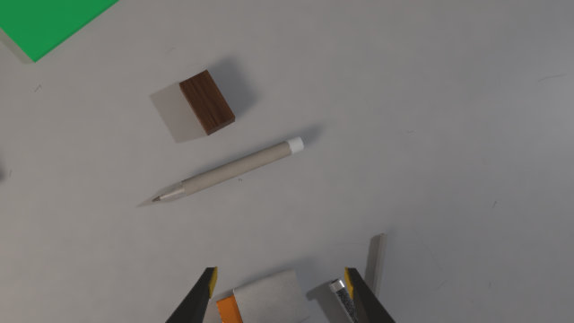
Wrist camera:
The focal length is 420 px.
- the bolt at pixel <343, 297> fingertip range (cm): 9.8
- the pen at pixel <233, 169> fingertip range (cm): 9.9
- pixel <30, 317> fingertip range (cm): 15.3
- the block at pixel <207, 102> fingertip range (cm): 12.7
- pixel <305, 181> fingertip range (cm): 10.6
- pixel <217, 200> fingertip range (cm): 10.1
